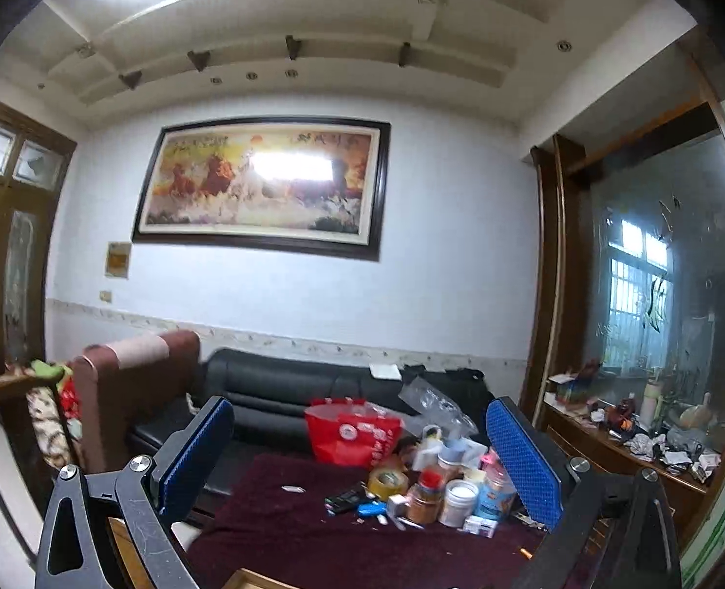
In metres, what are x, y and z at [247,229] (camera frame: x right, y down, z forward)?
(-0.757, -0.440, 1.847)

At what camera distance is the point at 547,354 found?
63.18 inches

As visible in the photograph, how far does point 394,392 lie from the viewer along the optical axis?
63.55 inches

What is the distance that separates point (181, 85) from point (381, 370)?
2.739 metres

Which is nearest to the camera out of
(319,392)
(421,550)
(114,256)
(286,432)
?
(421,550)

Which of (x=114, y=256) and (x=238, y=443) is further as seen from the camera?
(x=114, y=256)

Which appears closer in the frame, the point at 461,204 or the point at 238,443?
the point at 238,443

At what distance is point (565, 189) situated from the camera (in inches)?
55.42

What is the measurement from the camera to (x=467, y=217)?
6.316 feet

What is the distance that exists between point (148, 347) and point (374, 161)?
5.890 feet

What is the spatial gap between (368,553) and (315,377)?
4.014ft

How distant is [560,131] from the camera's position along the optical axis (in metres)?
1.380

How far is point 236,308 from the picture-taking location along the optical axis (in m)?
1.832

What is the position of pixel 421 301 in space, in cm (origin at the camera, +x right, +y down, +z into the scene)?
(37.9, 4.5, 189.5)

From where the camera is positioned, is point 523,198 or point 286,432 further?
point 523,198

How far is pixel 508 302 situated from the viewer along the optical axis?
6.310 ft

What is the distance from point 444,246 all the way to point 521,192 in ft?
2.677

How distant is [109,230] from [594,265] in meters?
3.506

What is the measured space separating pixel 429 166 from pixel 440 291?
87.2 centimetres

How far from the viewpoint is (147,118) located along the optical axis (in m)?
1.848

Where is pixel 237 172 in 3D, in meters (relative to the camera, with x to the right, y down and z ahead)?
(-0.873, -0.874, 1.855)

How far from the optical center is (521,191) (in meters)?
1.958

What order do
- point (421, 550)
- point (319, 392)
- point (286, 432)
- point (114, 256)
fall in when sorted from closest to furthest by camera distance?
point (421, 550) < point (286, 432) < point (319, 392) < point (114, 256)
